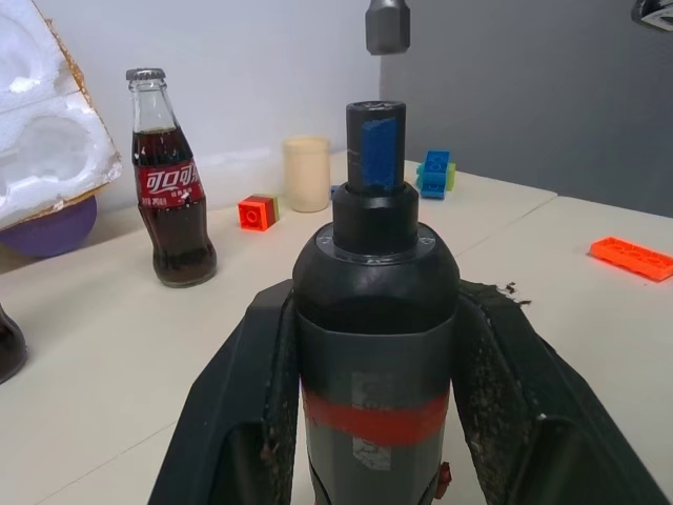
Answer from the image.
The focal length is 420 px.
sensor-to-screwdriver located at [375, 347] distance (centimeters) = 7.5
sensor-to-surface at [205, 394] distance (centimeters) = 6.4
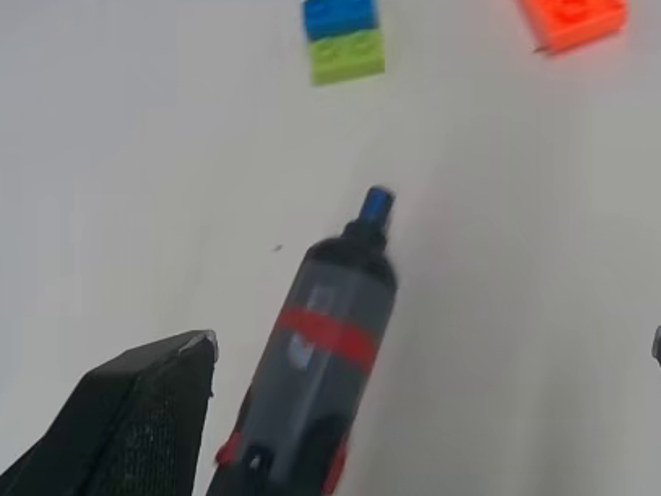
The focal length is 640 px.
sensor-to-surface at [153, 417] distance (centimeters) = 7.7
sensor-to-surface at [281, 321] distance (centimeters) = 19.1
